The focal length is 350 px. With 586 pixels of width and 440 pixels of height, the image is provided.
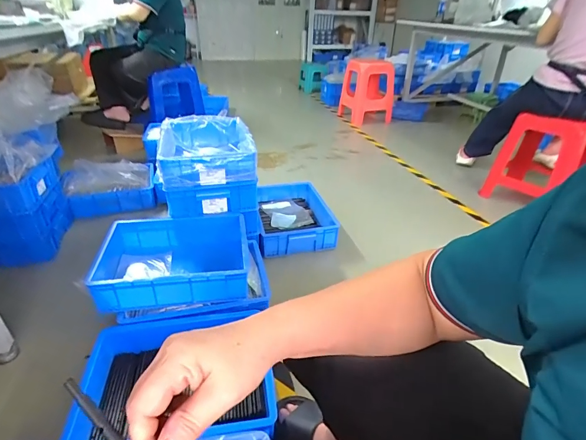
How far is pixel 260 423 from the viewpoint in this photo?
679 mm

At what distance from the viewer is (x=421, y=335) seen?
1.189 feet

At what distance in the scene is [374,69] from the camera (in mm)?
2621

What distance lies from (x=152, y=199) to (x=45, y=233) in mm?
463

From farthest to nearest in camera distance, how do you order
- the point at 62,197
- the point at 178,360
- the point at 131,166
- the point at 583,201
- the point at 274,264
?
the point at 131,166 → the point at 62,197 → the point at 274,264 → the point at 178,360 → the point at 583,201

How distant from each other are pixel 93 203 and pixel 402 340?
5.088 feet

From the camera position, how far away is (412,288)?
367mm

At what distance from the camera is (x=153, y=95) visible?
8.042 ft

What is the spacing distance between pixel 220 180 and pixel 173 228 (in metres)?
0.225

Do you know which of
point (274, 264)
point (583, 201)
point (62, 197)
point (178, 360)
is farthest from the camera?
point (62, 197)

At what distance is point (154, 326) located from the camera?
89.7cm

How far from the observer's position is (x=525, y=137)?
4.922 ft

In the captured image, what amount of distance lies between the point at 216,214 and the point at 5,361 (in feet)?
2.221

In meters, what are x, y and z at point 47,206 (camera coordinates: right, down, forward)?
(-0.913, -0.052, 1.290)

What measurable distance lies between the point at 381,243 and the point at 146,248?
120.6 cm

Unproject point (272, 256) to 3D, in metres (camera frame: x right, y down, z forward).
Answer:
(-0.079, 0.137, 1.314)

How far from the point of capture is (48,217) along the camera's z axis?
127.9cm

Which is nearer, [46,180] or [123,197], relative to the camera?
[46,180]

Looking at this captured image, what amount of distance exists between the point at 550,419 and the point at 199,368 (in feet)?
0.747

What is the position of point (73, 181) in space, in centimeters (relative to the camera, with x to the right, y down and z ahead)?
(-106.5, -18.4, 168.1)

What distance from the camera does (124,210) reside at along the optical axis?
1596 mm

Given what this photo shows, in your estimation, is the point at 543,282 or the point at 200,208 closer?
the point at 543,282

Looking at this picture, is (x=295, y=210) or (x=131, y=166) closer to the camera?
(x=295, y=210)
